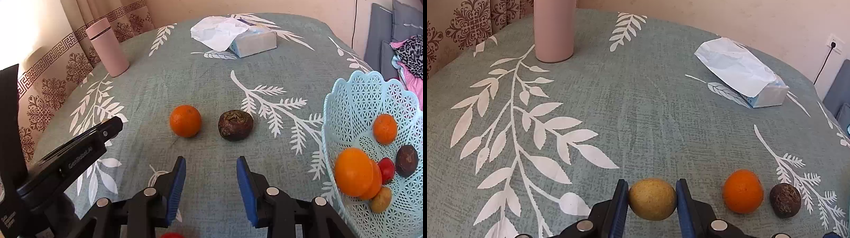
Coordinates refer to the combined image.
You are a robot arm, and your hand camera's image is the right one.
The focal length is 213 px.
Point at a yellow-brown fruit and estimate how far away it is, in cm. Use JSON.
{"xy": [652, 198], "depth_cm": 10.8}
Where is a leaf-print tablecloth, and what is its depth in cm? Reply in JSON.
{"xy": [620, 111], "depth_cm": 23.1}
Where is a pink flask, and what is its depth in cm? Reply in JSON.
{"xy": [556, 9], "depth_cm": 23.2}
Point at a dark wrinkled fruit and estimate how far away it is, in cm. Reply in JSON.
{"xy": [785, 200], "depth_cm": 16.7}
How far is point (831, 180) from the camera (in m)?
0.226
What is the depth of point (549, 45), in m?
0.266
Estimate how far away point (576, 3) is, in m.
0.846
